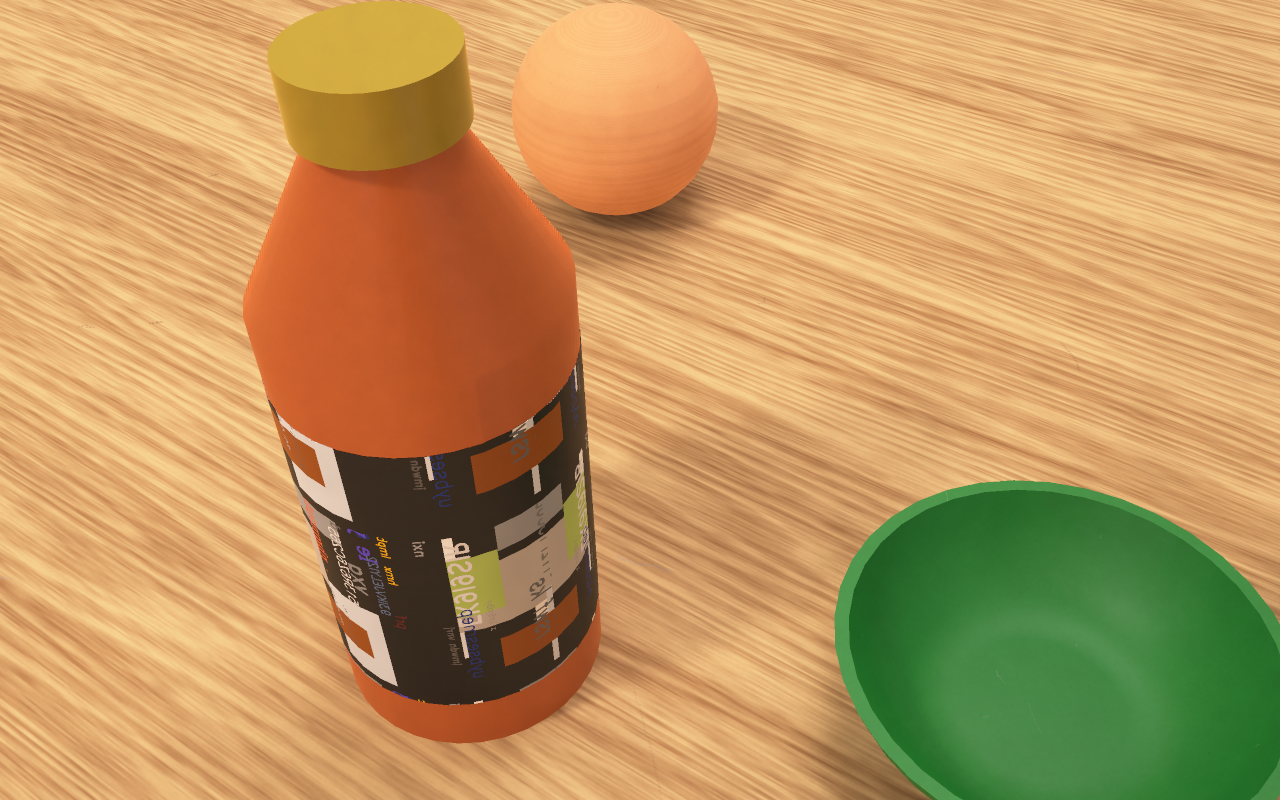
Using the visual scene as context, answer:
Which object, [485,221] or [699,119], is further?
[699,119]

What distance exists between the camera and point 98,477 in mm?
333

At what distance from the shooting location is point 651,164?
37.9cm

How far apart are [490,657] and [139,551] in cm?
11.5

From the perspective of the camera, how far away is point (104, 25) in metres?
0.528

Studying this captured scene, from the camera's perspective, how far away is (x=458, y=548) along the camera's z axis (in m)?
0.227

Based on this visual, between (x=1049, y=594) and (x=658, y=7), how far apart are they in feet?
1.092

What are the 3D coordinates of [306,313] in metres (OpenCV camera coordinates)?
(-0.054, -0.014, 0.200)

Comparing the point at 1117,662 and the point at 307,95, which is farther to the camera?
the point at 1117,662

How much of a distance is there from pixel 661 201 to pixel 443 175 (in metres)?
0.210

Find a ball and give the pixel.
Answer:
[614, 109]

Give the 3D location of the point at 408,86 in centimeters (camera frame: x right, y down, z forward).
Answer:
(-3.4, -4.6, 18.1)

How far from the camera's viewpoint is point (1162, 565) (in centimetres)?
27.8

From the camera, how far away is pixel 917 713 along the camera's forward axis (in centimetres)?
26.7

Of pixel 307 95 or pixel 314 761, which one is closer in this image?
pixel 307 95

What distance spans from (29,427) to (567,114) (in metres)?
0.178

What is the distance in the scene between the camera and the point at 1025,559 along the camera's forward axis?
0.289m

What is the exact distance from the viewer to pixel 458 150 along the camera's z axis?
198 millimetres
